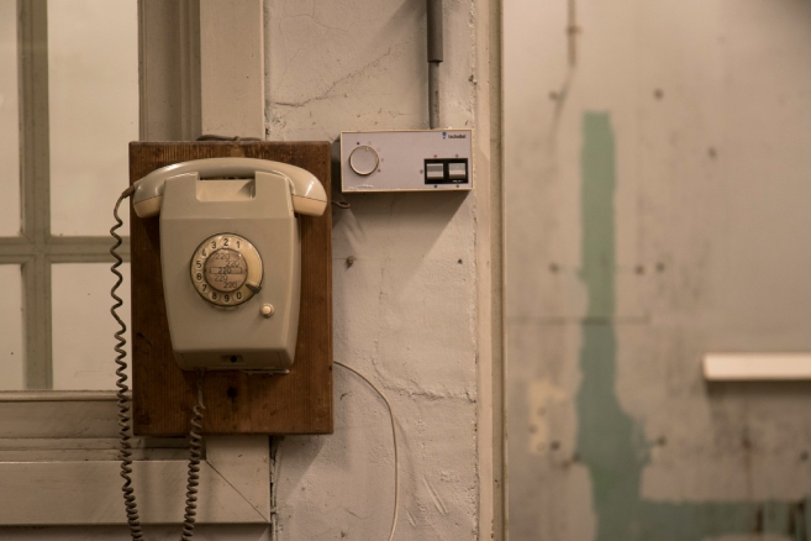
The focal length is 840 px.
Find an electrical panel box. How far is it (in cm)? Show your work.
Position in the image: (406, 161)
Edges: (342, 162), (473, 157)
Size in the image = √((473 - 342)² + (162 - 157)²) = 131 px
Real size ≈ 14.7 cm
Distance from the camera = focal length · real size / size in the image = 840 · 14.7 / 131 = 94.3 cm
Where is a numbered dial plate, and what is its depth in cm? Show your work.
Position in the image: (226, 269)
Edges: (190, 263), (263, 277)
Size in the image = √((263 - 190)² + (277 - 263)²) = 74 px
Real size ≈ 7.5 cm
Distance from the camera = focal length · real size / size in the image = 840 · 7.5 / 74 = 85.1 cm
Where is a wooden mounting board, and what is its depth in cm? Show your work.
Position in the image: (232, 387)
Edges: (227, 142), (235, 431)
Size in the image = √((235 - 227)² + (431 - 142)²) = 289 px
Real size ≈ 32.0 cm
Distance from the camera = focal length · real size / size in the image = 840 · 32.0 / 289 = 93.0 cm
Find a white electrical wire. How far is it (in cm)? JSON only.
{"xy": [396, 468], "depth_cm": 96.3}
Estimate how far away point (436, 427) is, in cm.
97.2
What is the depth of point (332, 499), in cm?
96.7
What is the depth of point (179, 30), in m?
0.992
